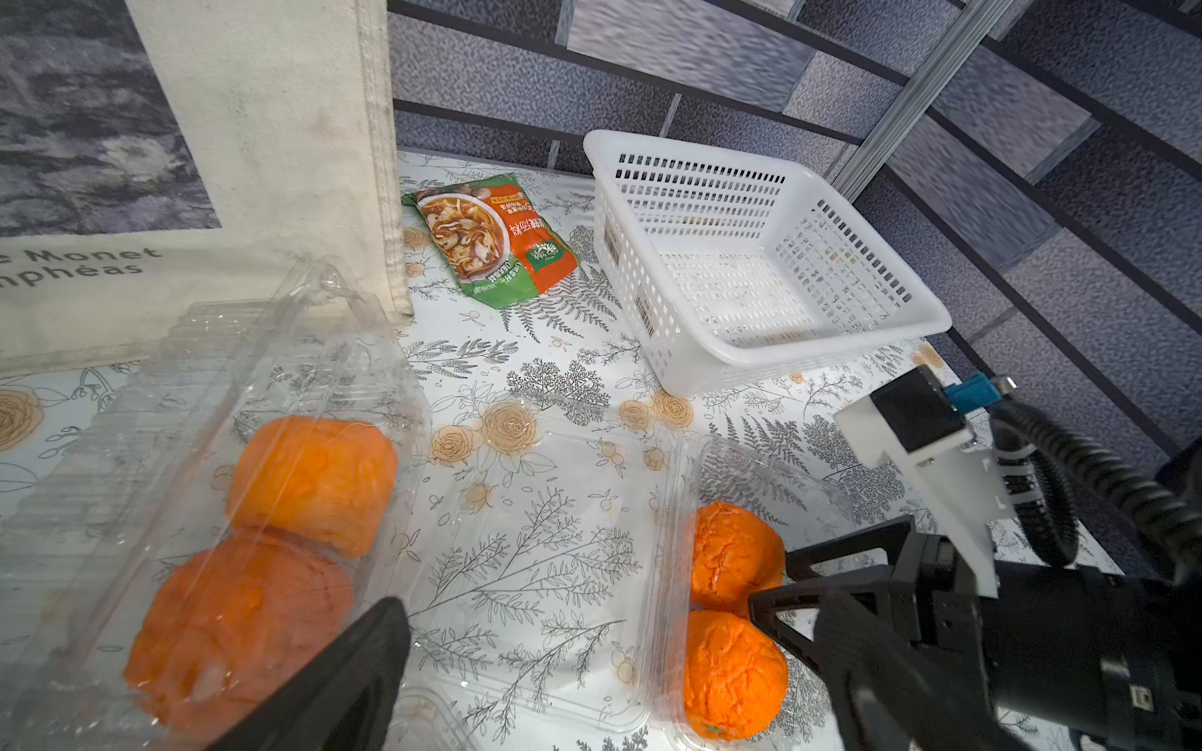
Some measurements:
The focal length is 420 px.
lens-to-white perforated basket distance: 54.1 centimeters
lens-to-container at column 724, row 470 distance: 35.5 centimeters
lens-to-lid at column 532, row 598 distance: 25.1 centimeters
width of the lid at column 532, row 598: 14.6 centimeters
